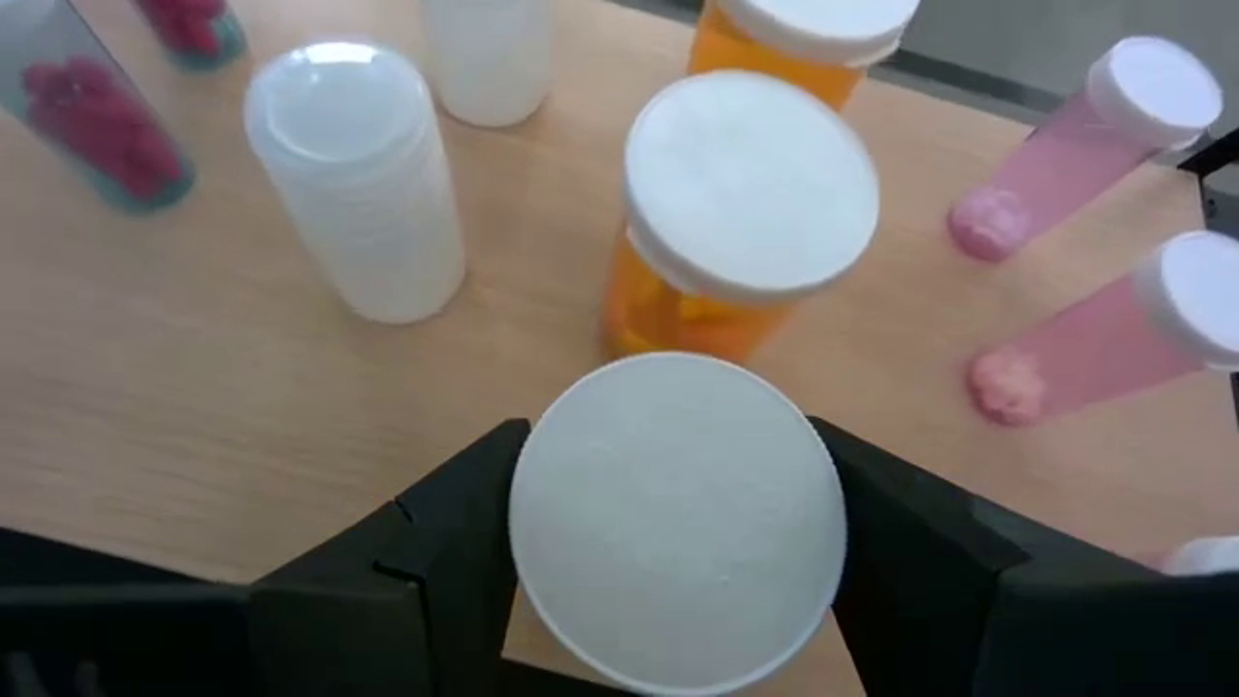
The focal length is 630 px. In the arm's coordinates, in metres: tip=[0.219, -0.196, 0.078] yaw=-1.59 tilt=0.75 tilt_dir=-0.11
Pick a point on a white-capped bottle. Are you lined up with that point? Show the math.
White-capped bottle: at (678, 446)
Where the gripper would land if lowered vertically: (678, 454)
Offset right in the picture: about -0.005 m
Offset up in the picture: about -0.004 m
Picture right, in the arm's axes = (cos(yaw), sin(yaw)) = (cos(-1.59), sin(-1.59)) = (-0.019, -1.000)
Picture up, in the arm's axes = (-sin(yaw), cos(yaw)) = (1.000, -0.019)
Move = offset right * picture right + offset up * picture up = -0.005 * (-0.019, -1.000) + (-0.004) * (1.000, -0.019) = (-0.004, 0.005) m
Target = tip + move = (0.219, -0.196) + (-0.004, 0.005) = (0.215, -0.191) m
Distance to move = sqrt((-0.004)^2 + 0.005^2) = 0.006 m
Lined up (within 0.02 m)? 0.006 < 0.02, so yes
